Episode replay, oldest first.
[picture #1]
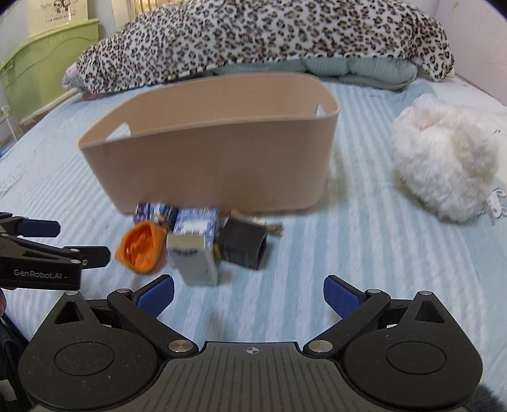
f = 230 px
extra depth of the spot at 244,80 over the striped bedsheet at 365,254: 97 millimetres
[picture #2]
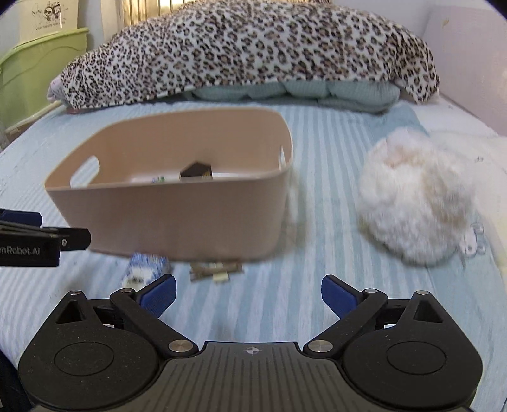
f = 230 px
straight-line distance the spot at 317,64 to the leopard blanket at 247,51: 203 millimetres
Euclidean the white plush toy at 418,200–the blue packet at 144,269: 316 millimetres
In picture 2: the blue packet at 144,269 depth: 232 millimetres
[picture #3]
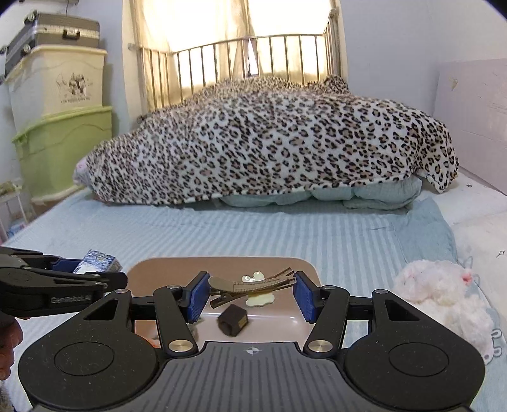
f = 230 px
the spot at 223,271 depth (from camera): 366 millimetres
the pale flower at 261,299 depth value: 137 millimetres
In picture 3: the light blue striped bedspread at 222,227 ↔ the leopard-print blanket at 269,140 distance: 289 millimetres
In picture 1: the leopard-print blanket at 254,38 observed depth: 541 millimetres
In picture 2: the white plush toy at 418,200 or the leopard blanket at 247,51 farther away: the leopard blanket
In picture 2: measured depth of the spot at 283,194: 208 millimetres
